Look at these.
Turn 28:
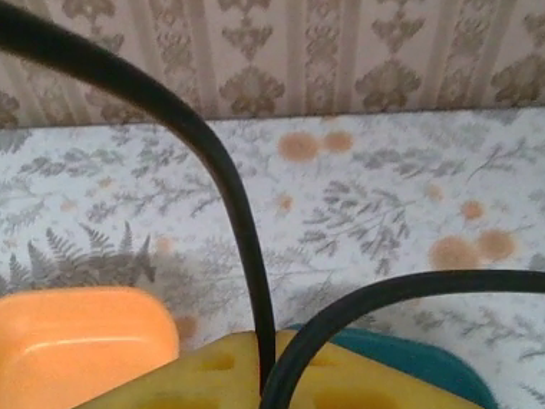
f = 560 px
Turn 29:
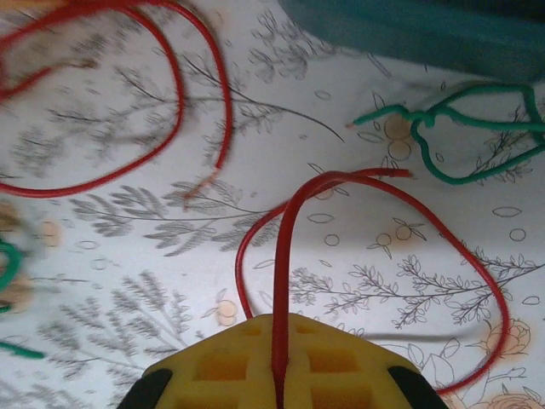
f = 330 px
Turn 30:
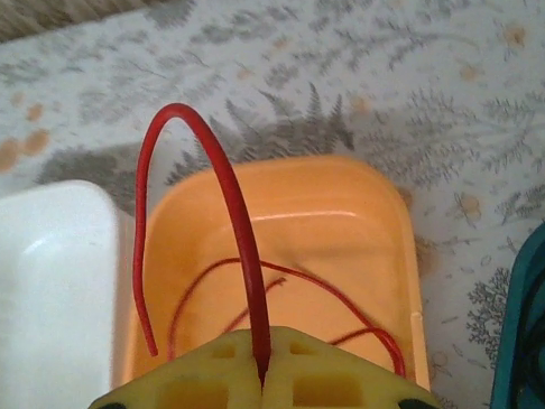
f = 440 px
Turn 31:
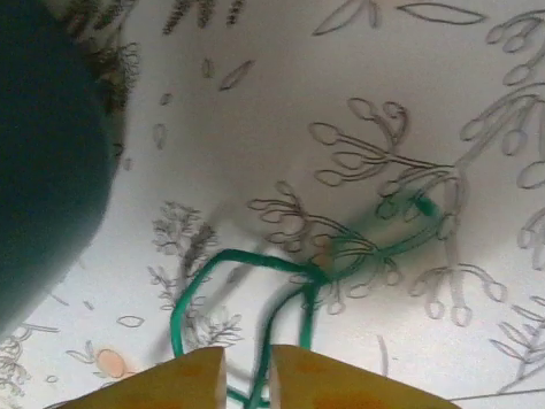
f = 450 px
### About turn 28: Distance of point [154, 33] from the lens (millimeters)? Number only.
511

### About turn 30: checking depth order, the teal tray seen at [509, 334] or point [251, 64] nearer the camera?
teal tray seen at [509, 334]

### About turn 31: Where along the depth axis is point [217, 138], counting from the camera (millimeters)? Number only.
97

